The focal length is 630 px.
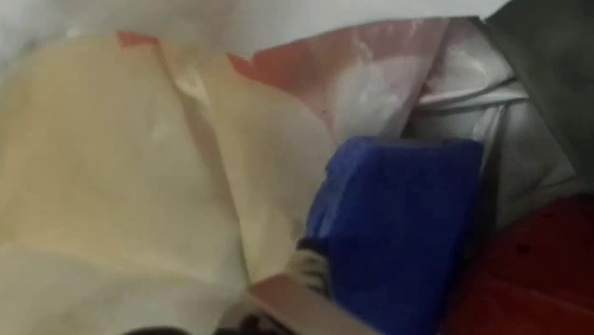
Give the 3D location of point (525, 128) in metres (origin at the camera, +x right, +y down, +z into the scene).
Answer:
(0.074, -0.013, 0.197)

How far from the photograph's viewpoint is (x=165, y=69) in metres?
0.230

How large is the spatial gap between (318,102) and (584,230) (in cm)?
9.7

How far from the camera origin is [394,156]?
7.23 inches

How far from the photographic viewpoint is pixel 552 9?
174 mm

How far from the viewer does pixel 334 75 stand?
8.25 inches

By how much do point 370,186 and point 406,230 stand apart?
0.020 metres

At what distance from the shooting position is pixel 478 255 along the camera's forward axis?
0.661 feet

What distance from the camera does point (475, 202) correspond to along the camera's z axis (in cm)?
20.9

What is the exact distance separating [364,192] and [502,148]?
5.8 centimetres

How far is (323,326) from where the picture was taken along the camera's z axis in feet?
0.343

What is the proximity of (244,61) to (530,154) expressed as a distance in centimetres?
10.1

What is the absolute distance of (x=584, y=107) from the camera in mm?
176

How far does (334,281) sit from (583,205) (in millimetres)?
85

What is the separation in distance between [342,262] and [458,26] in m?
0.081

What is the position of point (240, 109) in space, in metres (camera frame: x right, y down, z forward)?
(-0.019, -0.020, 0.224)

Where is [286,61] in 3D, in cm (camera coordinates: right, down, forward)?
(-0.3, -3.6, 21.7)

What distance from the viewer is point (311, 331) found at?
10.7 cm
